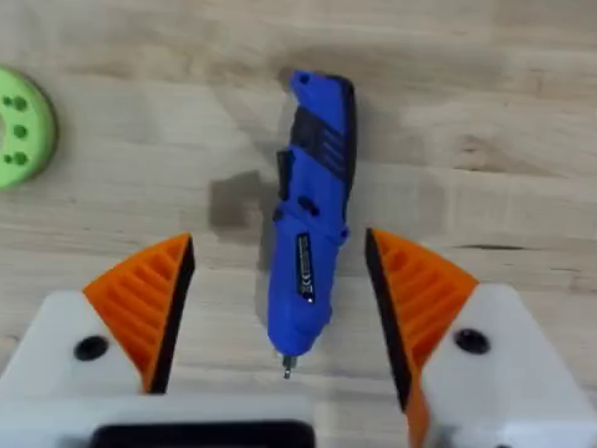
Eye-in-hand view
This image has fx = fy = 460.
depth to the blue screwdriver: 308mm
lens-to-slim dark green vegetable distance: no slim dark green vegetable in view
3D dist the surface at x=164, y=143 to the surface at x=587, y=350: 379mm
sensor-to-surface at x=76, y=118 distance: 321mm
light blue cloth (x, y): no light blue cloth visible
